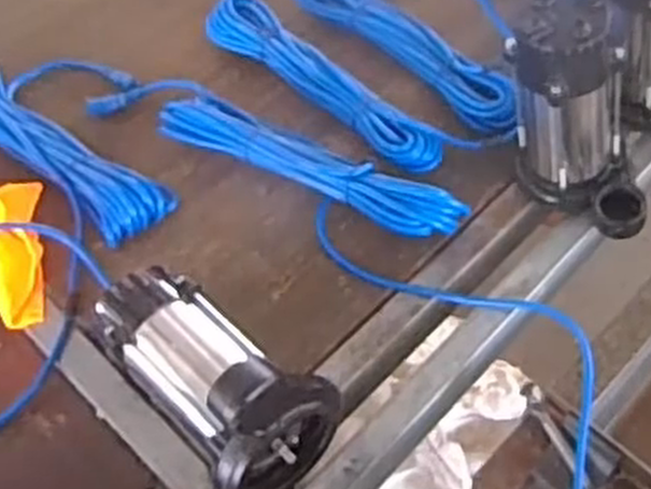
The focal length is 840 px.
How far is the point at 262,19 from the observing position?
1.06m

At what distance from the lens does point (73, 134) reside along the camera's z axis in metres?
1.04

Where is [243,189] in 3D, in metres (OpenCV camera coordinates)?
(-0.082, -0.063, 0.983)

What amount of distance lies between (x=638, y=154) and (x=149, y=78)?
0.60m

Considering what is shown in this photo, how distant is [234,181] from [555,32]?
42.8 centimetres

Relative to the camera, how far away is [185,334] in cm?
80.7

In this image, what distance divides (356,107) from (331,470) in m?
0.40

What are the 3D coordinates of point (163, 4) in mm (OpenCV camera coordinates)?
(-199, -314, 1173)

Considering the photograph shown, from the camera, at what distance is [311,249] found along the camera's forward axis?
36.36 inches

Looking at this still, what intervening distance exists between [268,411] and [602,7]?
0.44 meters

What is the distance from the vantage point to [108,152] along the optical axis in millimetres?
1033

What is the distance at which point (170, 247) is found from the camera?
95.7 cm

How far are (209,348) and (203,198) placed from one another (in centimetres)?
24.2

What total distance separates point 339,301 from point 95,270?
24.7 cm

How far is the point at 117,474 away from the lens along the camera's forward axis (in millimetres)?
841

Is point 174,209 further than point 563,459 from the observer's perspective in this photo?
Yes

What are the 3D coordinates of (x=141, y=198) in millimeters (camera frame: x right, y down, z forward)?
(-180, -50, 957)

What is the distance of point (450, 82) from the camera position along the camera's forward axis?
0.96 meters

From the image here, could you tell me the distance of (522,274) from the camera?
2.702ft
